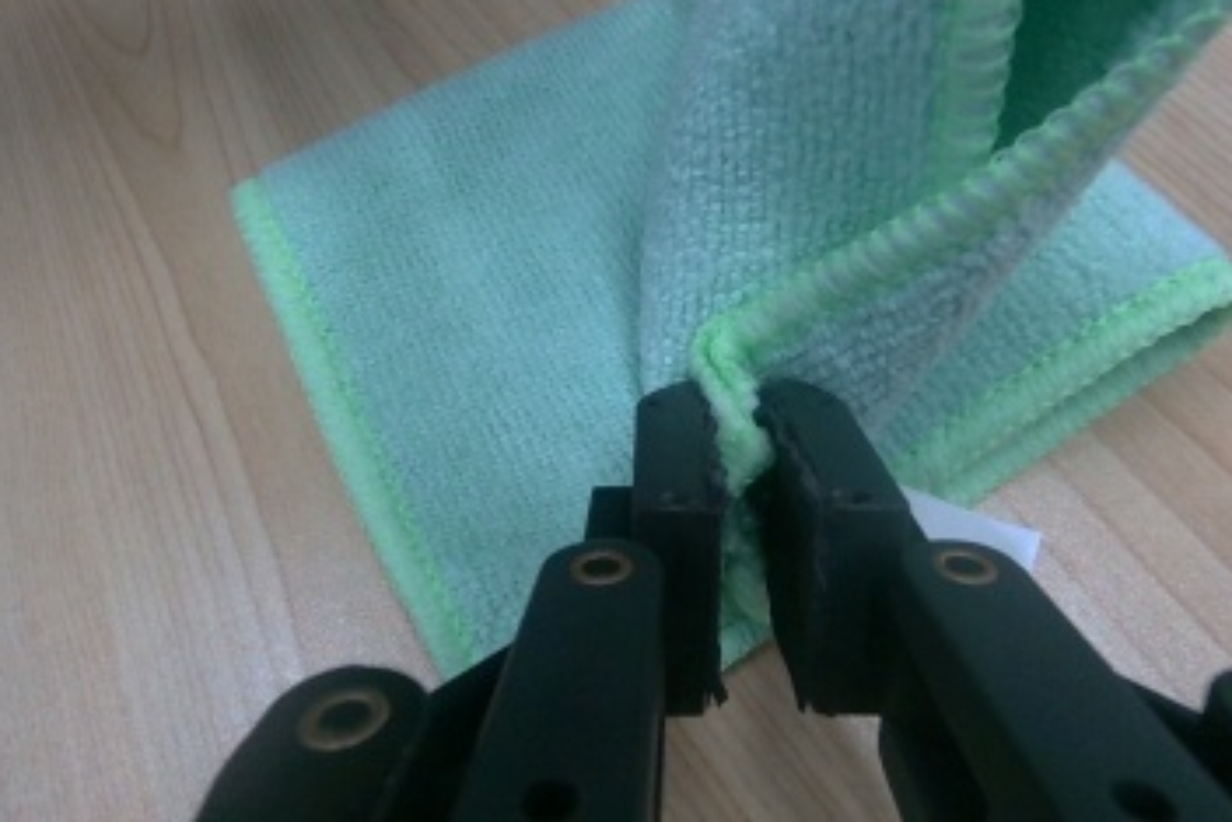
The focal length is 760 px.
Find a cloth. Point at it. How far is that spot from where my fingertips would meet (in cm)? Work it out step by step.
Where the fingertips would meet: pixel (727, 446), depth ≈ 11.2 cm
Cloth: pixel (736, 190), depth ≈ 9.6 cm
Ahead = object depth − fingertip depth = 9.6 − 11.2 = -1.6 cm
Right of the fingertips ≈ 0.0 cm
Down from the fingertips ≈ -3.3 cm
Straight-line distance = √(ahead² + right² + down²) = √((-1.6)² + 0.0² + (-3.3)²) = 3.7 cm
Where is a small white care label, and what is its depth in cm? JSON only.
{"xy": [950, 522], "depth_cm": 9.1}
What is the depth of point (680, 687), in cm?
7.7
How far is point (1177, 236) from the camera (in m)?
0.09
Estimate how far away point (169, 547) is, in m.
0.13
